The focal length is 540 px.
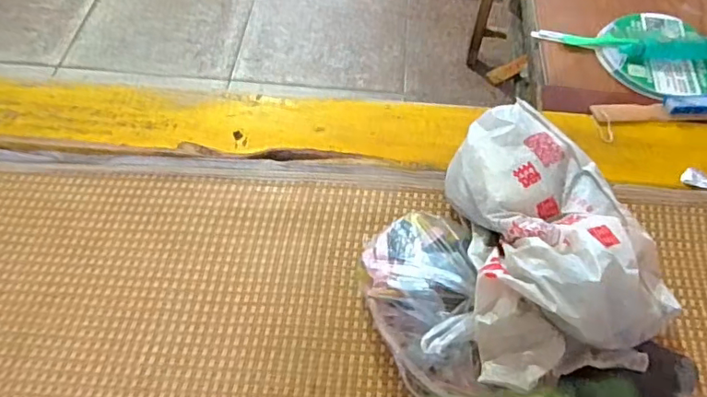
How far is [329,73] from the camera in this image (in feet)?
6.104

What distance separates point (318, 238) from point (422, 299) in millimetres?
200

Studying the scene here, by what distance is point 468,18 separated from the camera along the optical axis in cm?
206.3

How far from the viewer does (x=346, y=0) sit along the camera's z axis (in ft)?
6.856

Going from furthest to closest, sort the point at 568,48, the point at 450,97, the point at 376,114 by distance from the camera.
the point at 450,97
the point at 568,48
the point at 376,114

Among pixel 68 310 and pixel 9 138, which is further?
pixel 9 138

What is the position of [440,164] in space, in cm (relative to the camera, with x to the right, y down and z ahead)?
(13.2, -5.2, 82.0)

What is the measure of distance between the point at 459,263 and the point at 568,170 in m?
0.201

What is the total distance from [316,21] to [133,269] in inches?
58.88

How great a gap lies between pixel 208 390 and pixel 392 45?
1.559m

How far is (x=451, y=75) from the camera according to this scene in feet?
6.260

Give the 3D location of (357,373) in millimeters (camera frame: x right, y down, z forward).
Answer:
(5, 216, 669)

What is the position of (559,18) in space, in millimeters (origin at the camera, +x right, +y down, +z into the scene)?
(409, -357, 1059)

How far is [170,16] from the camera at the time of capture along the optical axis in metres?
2.022

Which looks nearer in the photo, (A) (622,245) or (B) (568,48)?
(A) (622,245)

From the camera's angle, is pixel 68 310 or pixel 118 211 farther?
pixel 118 211

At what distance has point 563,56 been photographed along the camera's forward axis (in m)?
0.976

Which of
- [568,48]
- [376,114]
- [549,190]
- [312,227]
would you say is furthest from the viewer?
[568,48]

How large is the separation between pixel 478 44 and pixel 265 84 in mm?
741

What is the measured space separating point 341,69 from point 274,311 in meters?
1.311

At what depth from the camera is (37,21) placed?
2011mm

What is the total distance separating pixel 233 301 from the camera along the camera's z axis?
0.727 m

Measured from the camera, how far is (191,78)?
1.854 m
